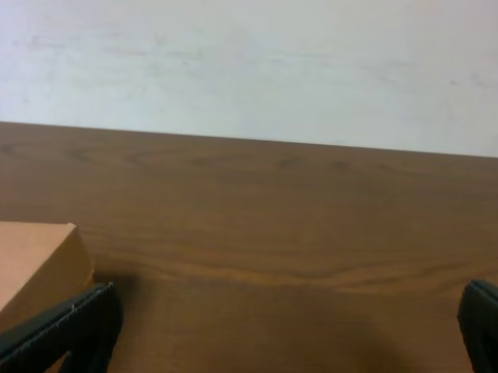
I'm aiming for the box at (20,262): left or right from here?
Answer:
left
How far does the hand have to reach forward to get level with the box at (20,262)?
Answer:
~79 mm
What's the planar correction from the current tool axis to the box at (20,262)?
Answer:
left: 146 mm, then down: 46 mm
